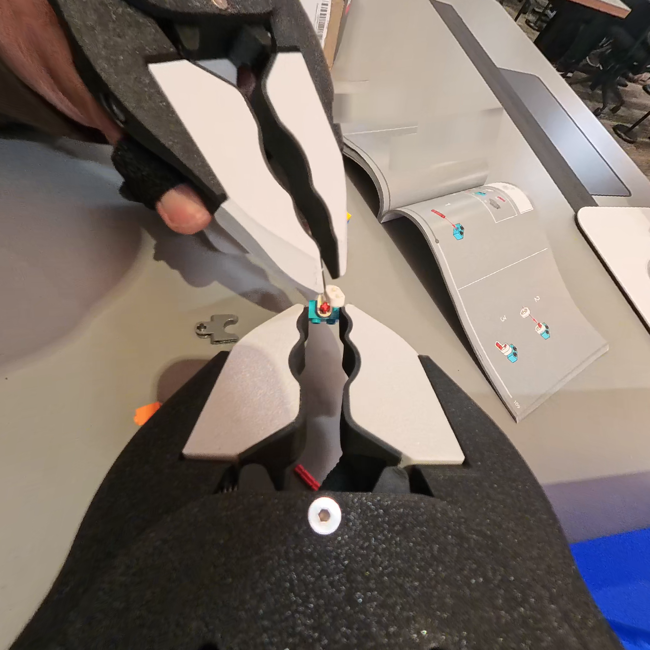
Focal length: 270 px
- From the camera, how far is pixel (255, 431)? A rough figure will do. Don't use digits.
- seven centimetres
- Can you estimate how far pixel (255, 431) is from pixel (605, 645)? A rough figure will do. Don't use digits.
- seven centimetres
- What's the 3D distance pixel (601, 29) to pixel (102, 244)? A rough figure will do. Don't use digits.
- four hundred nine centimetres
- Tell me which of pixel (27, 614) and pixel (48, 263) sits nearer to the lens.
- pixel (27, 614)
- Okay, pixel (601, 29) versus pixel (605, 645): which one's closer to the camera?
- pixel (605, 645)
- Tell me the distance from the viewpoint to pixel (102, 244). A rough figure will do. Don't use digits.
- seventeen centimetres
